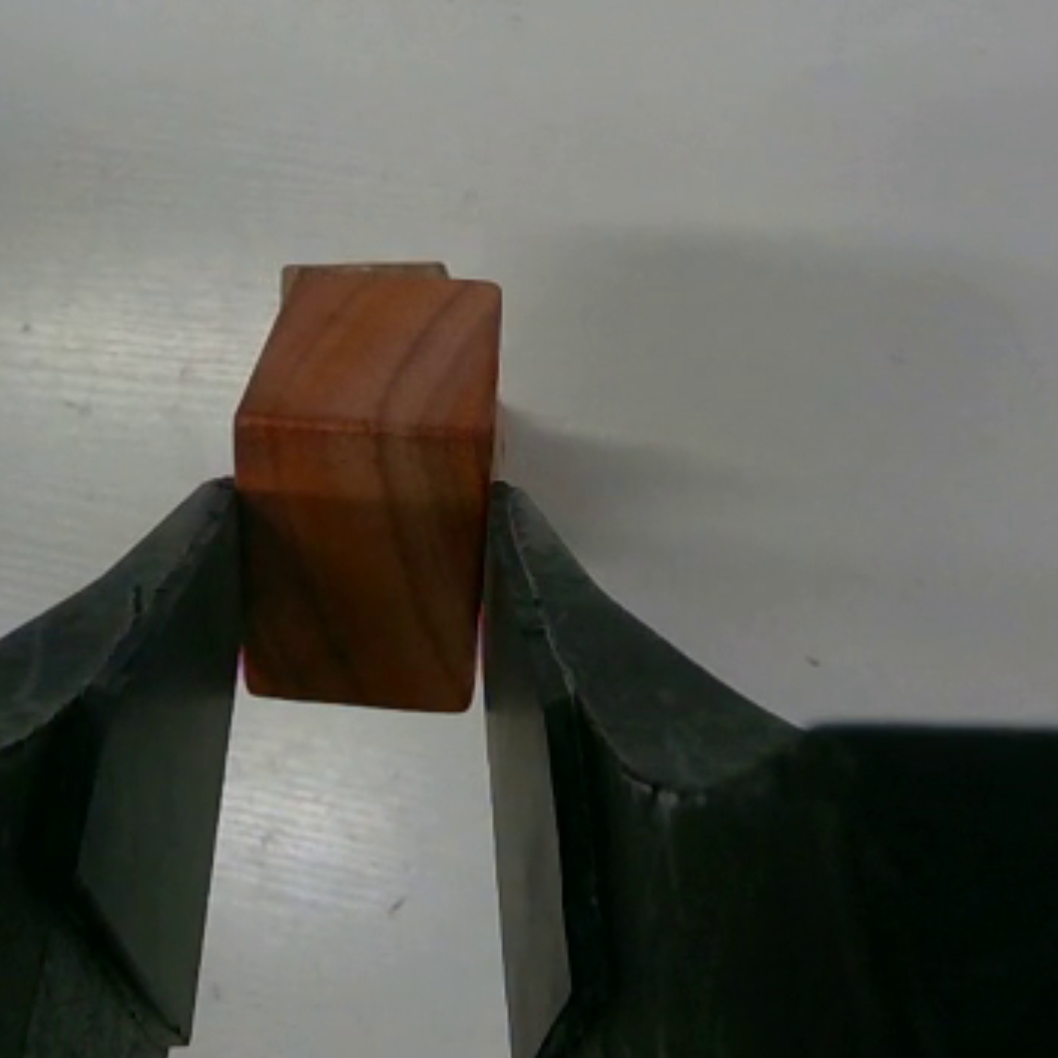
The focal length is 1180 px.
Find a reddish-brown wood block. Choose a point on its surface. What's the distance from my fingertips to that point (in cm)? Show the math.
Where the fingertips would meet: at (363, 515), depth ≈ 14.9 cm
Reddish-brown wood block: at (365, 422), depth ≈ 13.4 cm
Forward = object depth − fingertip depth = 13.4 − 14.9 = -1.5 cm
Right of the fingertips ≈ 0.1 cm
Down from the fingertips ≈ -1.2 cm
Total distance = √(forward² + right² + down²) = √((-1.5)² + 0.1² + (-1.2)²) = 1.9 cm
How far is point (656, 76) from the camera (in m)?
0.36
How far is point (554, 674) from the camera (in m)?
0.09
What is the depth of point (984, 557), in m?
0.33
